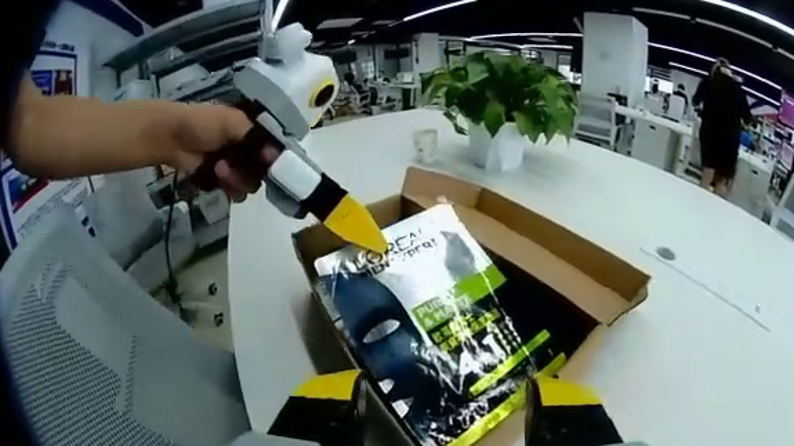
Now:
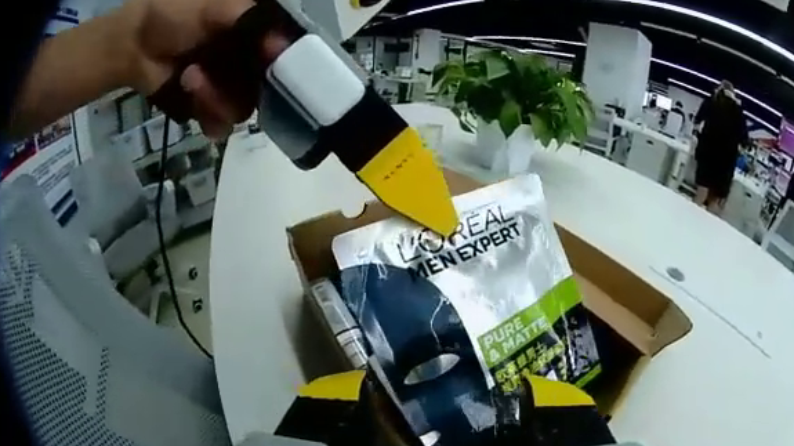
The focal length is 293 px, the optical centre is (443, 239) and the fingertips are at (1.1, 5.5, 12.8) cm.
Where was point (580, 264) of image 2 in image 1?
[557, 247]
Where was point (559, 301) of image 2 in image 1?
[486, 284]
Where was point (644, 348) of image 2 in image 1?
[602, 318]
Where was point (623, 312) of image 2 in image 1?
[601, 291]
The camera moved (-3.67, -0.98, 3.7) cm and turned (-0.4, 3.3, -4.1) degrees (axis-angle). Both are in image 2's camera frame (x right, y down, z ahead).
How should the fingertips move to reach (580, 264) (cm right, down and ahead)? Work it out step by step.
Match in image 1: (557, 247)
Lens distortion: too large to triangulate
Estimated depth ≈ 34.1 cm
Right of the camera ≈ 17.4 cm
Down from the camera ≈ 3.1 cm
From the fingertips = (right, down, depth) - fingertips = (17.4, 3.1, 34.1) - (1.1, 5.5, 12.8) = (16.3, -2.4, 21.3) cm
Between the fingers? no
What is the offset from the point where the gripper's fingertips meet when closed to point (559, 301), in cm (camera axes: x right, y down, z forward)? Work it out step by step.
Match in image 1: (486, 284)
Lens distortion: too large to triangulate
Estimated depth ≈ 13.9 cm
Right of the camera ≈ 6.0 cm
Down from the camera ≈ 3.2 cm
From the fingertips = (right, down, depth) - fingertips = (6.0, 3.2, 13.9) - (1.1, 5.5, 12.8) = (4.9, -2.3, 1.1) cm
Between the fingers? no
